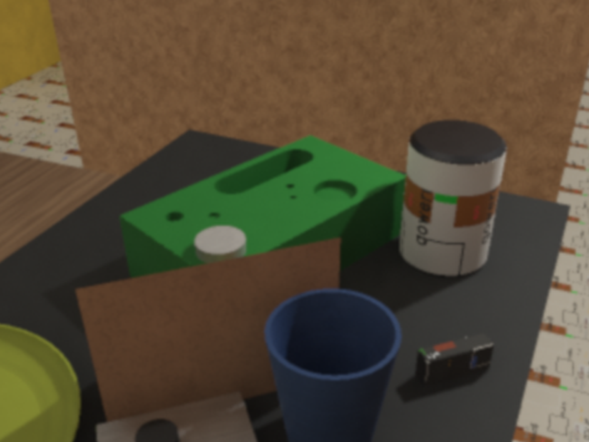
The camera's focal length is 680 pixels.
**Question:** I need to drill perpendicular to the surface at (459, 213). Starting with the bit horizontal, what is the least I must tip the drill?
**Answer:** Around 0 deg

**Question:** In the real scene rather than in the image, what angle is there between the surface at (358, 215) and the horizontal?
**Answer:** Around 90 deg

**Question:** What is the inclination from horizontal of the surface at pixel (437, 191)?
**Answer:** Around 90 deg

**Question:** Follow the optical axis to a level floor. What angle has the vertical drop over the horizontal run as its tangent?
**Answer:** Around 32 deg

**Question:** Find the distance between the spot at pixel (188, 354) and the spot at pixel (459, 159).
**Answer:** Around 24 cm

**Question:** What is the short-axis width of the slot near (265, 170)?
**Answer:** Around 3 cm

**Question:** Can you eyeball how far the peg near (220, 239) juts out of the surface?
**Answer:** Around 1 cm

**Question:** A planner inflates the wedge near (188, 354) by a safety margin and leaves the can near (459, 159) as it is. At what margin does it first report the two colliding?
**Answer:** Around 11 cm

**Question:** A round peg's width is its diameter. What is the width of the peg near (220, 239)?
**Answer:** Around 4 cm

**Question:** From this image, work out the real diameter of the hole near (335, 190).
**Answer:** Around 4 cm

